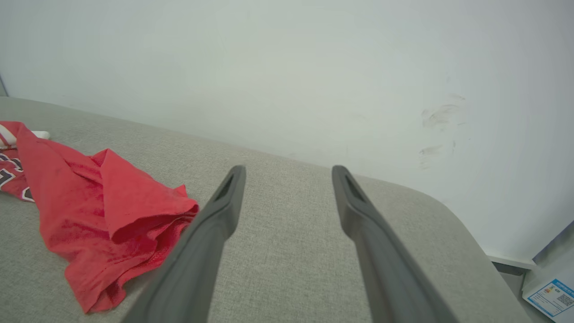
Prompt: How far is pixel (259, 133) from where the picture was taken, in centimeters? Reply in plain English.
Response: In camera coordinates, pixel (259, 133) has a depth of 64.0cm.

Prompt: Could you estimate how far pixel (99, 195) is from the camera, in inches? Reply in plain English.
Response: Pixel (99, 195) appears at a camera distance of 8.9in.

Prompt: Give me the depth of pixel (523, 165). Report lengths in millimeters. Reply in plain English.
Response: Pixel (523, 165) sits 577mm from the camera.

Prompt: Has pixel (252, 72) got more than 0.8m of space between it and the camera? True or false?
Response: false

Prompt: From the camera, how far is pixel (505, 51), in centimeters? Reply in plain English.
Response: The range from the camera to pixel (505, 51) is 47.0cm.

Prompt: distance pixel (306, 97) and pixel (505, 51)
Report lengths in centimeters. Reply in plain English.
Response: Taking depth into account, pixel (306, 97) and pixel (505, 51) are 45.7cm apart.

